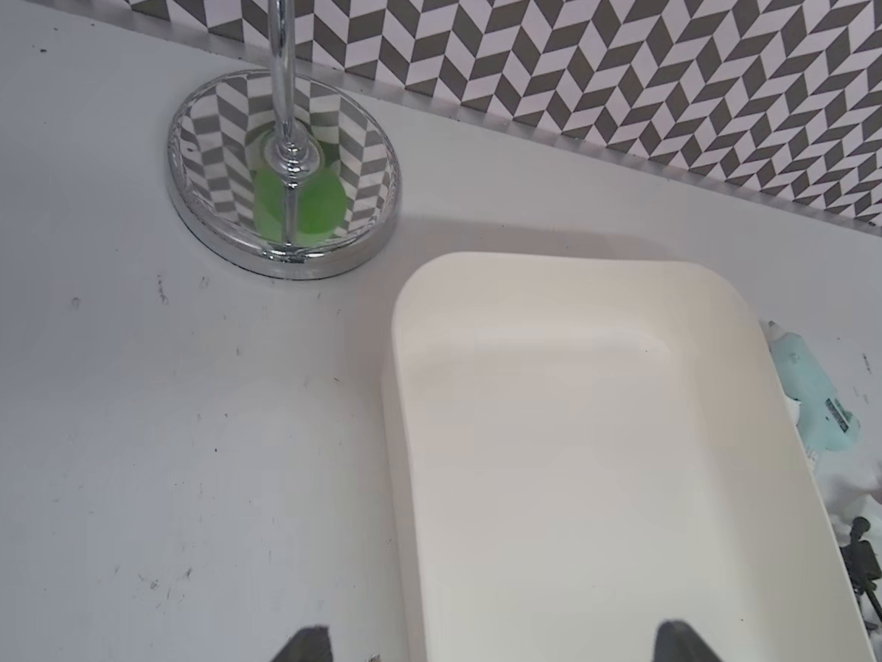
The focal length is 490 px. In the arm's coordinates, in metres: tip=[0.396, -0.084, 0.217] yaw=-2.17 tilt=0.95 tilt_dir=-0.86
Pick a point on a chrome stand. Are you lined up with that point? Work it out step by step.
Chrome stand: at (217, 142)
Going straight down, the gripper lands at: (319, 595)
Gap right in the picture ≈ -0.094 m
Gap up in the picture ≈ 0.254 m
Picture right, in the arm's axes = (cos(yaw), sin(yaw)) = (cos(-2.17), sin(-2.17)) = (-0.564, -0.826)
Picture up, in the arm's axes = (-sin(yaw), cos(yaw)) = (0.826, -0.564)
Move = gap right × picture right + gap up × picture up = -0.094 × (-0.564, -0.826) + 0.254 × (0.826, -0.564) = (0.263, -0.066) m
New position = tip + move = (0.396, -0.084) + (0.263, -0.066) = (0.659, -0.150) m
Distance to move = √(0.263² + (-0.066)²) = 0.271 m
Lined up (within 0.02 m)? 0.271 ≥ 0.02, so no
